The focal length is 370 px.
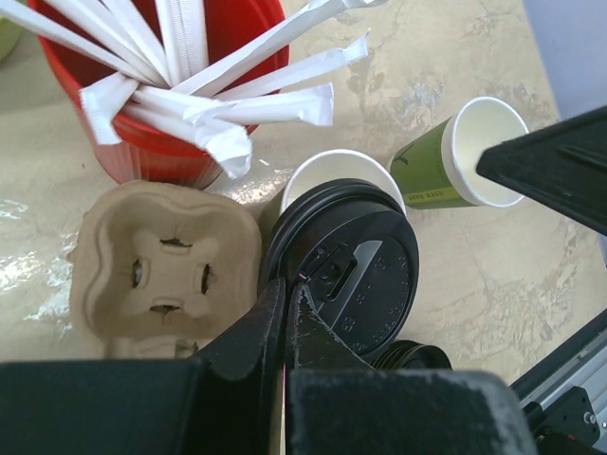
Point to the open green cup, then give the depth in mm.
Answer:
(327, 169), 237 mm

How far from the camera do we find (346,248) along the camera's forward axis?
152 millimetres

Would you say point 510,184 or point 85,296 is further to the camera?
point 85,296

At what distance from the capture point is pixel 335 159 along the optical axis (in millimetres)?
235

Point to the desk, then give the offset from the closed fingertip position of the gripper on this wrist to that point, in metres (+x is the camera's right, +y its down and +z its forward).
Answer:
(474, 284), offset (0.194, 0.037, 0.265)

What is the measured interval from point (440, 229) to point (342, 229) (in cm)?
28.4

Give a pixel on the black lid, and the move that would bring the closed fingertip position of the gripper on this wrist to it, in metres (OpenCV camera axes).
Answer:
(356,261), offset (0.028, -0.011, 0.010)

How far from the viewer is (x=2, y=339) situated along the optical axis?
24.6cm

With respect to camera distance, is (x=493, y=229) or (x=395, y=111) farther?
(x=493, y=229)

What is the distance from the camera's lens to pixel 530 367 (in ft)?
1.438

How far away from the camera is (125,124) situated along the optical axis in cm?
14.8

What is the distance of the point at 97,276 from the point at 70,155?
12.3 cm

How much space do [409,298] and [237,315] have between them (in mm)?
108

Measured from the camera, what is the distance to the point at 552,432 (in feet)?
1.374

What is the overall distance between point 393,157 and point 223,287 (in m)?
0.219

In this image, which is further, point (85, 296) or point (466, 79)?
point (466, 79)

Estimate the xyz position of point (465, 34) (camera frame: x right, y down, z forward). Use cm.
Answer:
(18.7, -23.6, 44.0)

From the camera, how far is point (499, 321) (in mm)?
424

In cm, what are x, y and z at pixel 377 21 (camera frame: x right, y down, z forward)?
(7.2, -22.2, 39.0)

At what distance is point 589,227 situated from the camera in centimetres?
14.9
